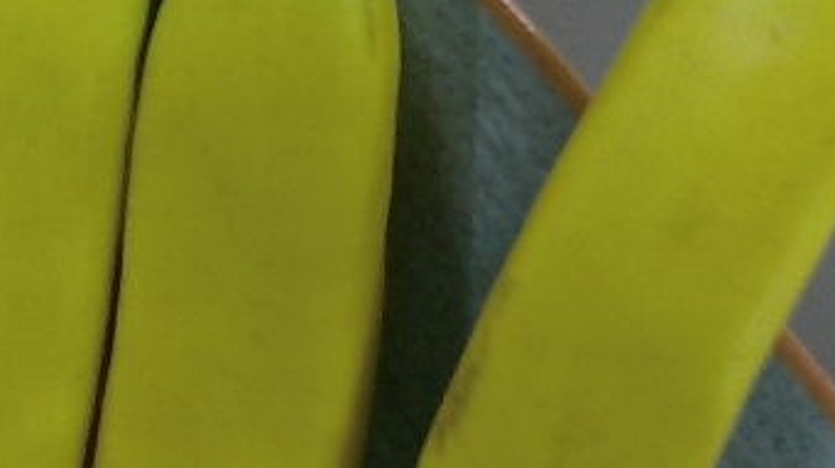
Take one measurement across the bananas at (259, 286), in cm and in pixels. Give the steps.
Actual size ~ 3.4 cm
Edges: (124, 269), (381, 302)
Apparent size = sqrt((381 - 124)**2 + (302 - 269)**2) = 259 px
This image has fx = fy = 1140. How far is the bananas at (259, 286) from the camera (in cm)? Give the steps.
Distance = focal length * actual size / apparent size = 1140 * 3.4 / 259 = 15.0 cm
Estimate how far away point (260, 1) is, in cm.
14.4
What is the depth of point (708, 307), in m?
0.130
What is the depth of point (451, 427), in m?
0.137
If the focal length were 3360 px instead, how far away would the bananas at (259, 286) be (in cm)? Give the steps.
Distance = focal length * actual size / apparent size = 3360 * 3.4 / 259 = 44.1 cm
